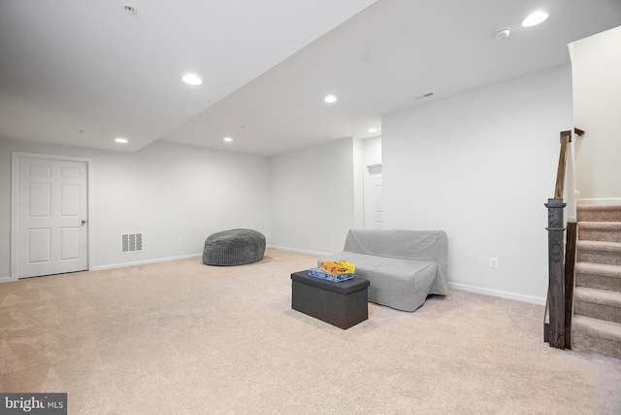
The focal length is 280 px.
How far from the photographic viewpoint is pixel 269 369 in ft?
6.15

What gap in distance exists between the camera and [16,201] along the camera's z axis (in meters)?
4.41

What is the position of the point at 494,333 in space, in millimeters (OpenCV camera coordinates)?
(1562, 1072, 2348)

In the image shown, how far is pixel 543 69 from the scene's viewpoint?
9.63 feet

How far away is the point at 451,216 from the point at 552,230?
1.52 meters

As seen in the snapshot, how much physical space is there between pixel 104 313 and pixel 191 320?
103 centimetres

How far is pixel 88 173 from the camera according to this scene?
502 centimetres

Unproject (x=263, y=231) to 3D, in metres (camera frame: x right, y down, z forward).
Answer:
(-1.26, 0.65, 7.42)

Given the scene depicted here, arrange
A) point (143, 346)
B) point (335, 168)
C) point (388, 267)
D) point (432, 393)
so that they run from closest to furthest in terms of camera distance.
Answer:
point (432, 393) < point (143, 346) < point (388, 267) < point (335, 168)

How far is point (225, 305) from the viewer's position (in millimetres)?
3123

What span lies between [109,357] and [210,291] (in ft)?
5.34

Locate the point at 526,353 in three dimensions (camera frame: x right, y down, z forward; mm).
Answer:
(1590, 1072, 2035)

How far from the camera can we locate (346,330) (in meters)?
2.45

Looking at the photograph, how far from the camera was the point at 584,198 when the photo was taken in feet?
11.8

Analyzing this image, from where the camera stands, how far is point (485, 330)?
7.88ft

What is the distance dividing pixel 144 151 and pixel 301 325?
16.2ft

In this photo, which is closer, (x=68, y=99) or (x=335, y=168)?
(x=68, y=99)

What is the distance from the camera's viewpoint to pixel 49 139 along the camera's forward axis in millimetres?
4457

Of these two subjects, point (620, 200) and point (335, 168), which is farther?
point (335, 168)

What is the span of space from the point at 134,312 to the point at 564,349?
153 inches

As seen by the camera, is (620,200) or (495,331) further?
(620,200)

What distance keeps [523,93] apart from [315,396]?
365 cm

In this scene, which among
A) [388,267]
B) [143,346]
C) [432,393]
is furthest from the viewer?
[388,267]
